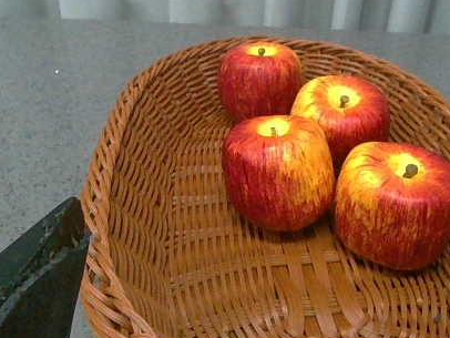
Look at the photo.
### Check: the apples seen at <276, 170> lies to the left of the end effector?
No.

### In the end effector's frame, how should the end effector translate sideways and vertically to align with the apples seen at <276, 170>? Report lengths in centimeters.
2.2 to the right, 8.4 down

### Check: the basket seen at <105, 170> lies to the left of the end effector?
Yes.

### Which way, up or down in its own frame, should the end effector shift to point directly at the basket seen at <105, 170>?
down

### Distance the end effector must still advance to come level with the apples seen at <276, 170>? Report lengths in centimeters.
12.0

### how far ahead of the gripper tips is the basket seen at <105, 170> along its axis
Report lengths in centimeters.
11.7

